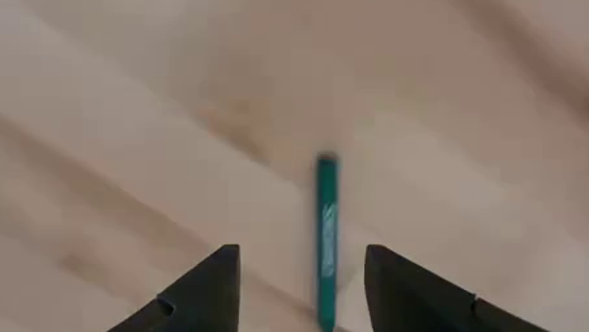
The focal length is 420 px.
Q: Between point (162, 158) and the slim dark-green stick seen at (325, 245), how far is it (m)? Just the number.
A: 0.074
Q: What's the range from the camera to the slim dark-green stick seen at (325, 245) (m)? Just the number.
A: 0.175
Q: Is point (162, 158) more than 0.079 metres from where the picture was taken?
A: yes
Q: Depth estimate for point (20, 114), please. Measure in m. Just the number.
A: 0.154
